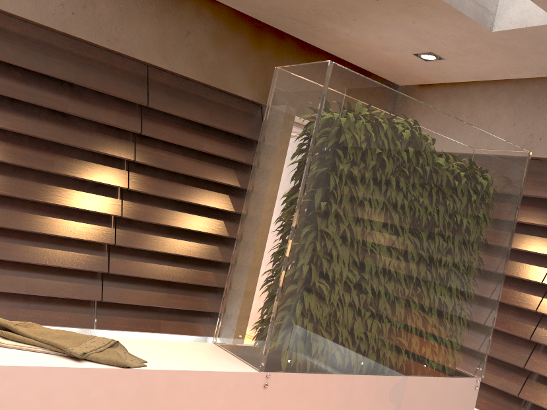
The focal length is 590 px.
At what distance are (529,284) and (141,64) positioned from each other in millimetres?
3048

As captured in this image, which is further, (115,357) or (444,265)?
(444,265)

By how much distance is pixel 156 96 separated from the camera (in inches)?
155

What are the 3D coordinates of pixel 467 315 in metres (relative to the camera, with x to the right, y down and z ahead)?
(0.95, 0.54, 2.91)

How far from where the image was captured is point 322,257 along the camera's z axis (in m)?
2.30

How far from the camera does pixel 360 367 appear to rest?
2506 mm

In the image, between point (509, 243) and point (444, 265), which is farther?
point (509, 243)

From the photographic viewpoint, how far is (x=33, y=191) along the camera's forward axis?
3530 mm

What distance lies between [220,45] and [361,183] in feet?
7.38

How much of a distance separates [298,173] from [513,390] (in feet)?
8.62

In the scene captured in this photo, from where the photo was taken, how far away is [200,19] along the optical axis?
410 centimetres

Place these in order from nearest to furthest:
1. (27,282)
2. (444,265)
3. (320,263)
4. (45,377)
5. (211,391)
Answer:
1. (45,377)
2. (211,391)
3. (320,263)
4. (444,265)
5. (27,282)

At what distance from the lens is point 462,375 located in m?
2.94

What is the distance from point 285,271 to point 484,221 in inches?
48.2

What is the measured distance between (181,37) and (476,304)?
2.58 metres

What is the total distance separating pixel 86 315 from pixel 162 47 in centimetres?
186

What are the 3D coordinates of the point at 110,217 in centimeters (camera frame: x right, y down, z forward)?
(-109, 8, 390)

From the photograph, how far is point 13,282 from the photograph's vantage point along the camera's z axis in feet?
11.6

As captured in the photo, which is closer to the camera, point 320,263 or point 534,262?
point 320,263

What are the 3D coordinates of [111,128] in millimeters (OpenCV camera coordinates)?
(-1067, -506, 3843)

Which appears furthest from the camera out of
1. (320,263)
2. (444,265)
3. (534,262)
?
(534,262)

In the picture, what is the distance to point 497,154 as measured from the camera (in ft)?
9.51

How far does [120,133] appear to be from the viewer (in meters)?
3.87
